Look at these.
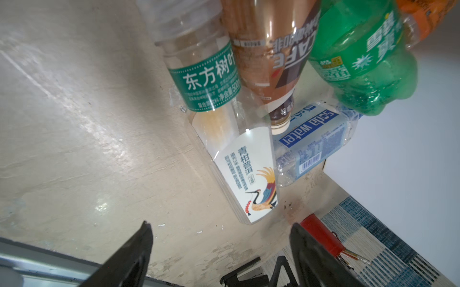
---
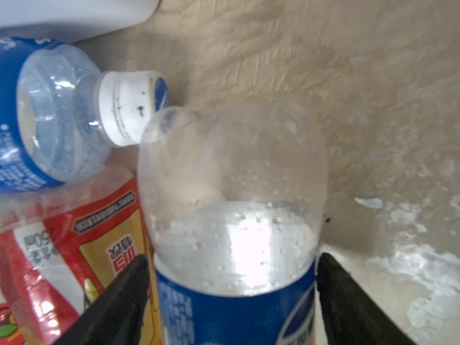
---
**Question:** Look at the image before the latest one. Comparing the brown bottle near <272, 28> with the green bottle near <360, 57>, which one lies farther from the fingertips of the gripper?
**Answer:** green bottle

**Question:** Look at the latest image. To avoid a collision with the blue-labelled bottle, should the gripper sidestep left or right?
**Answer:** right

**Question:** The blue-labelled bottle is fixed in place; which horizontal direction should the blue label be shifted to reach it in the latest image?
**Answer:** left

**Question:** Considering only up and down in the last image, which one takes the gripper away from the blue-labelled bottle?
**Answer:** down

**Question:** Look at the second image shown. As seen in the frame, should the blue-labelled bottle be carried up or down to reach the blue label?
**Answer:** down

